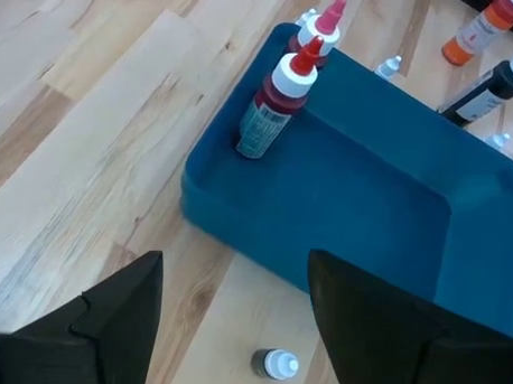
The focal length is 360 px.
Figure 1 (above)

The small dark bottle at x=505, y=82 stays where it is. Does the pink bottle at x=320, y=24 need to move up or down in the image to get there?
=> Down.
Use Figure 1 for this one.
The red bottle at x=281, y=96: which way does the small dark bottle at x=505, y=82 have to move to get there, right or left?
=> Left.
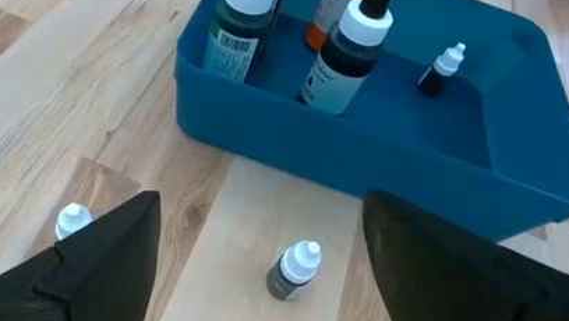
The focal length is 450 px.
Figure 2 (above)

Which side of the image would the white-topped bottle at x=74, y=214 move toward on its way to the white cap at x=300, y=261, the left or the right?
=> Right.
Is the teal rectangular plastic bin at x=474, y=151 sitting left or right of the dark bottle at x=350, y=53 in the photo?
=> Right.
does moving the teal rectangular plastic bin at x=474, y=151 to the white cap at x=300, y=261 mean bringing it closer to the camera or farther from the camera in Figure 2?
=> Closer.
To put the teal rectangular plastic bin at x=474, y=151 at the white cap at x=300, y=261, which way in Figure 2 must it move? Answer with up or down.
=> Down.
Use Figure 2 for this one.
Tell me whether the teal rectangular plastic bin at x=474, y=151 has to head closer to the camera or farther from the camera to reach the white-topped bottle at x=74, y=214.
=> Closer.
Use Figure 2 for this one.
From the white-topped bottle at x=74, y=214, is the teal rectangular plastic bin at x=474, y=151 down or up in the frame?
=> Up.
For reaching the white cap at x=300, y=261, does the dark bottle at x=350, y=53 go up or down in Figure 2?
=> Down.
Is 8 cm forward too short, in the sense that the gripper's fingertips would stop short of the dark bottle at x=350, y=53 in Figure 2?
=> Yes.
